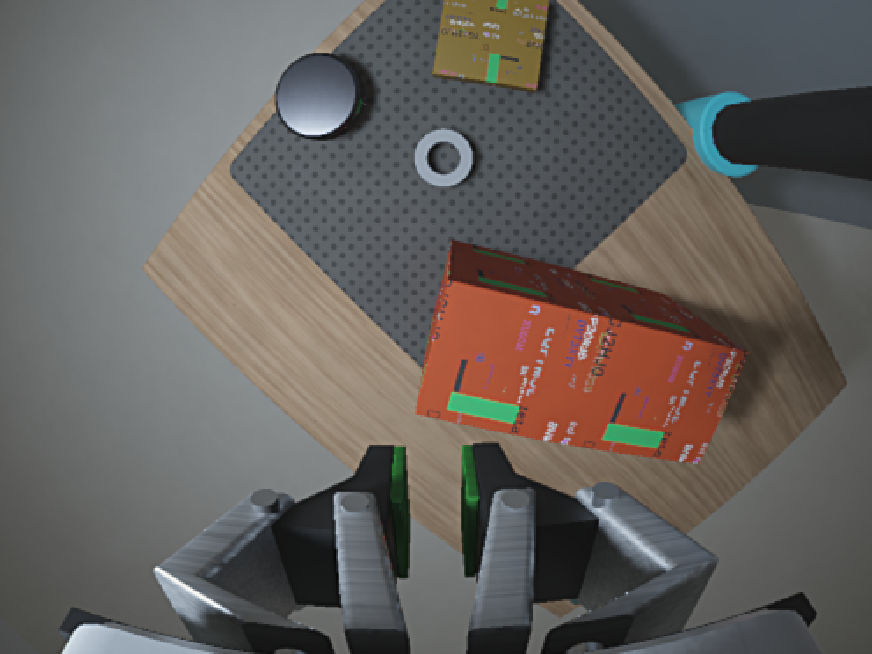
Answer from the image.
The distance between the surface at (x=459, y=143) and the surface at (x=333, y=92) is 12.8 cm.
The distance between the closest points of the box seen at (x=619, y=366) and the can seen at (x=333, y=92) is 14.9 cm.
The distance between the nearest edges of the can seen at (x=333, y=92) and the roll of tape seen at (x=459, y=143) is 6.5 cm.
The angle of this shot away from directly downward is 19 degrees.
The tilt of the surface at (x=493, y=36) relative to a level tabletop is 0 degrees.
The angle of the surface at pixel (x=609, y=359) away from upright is 90 degrees.
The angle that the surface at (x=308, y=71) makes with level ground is 0 degrees.
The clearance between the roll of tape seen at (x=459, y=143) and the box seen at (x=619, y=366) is 5.4 cm.
